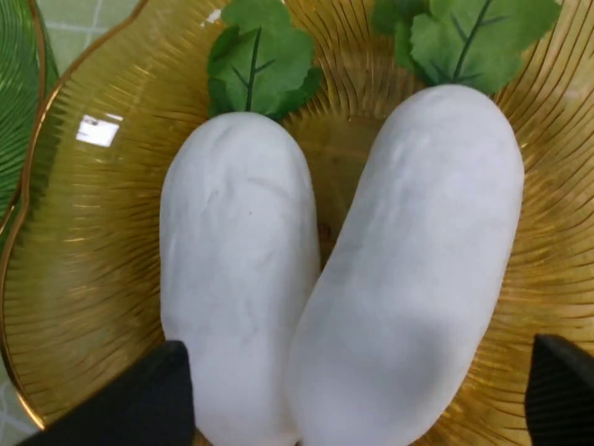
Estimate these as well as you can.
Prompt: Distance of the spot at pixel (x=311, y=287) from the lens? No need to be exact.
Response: 19 centimetres

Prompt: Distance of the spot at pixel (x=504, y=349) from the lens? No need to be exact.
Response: 18 centimetres

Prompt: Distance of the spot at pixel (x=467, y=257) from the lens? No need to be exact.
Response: 16 centimetres

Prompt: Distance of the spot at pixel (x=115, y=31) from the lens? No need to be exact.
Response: 24 centimetres

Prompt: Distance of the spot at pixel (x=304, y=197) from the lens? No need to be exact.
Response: 19 centimetres

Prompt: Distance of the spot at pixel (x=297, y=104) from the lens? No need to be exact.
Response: 22 centimetres

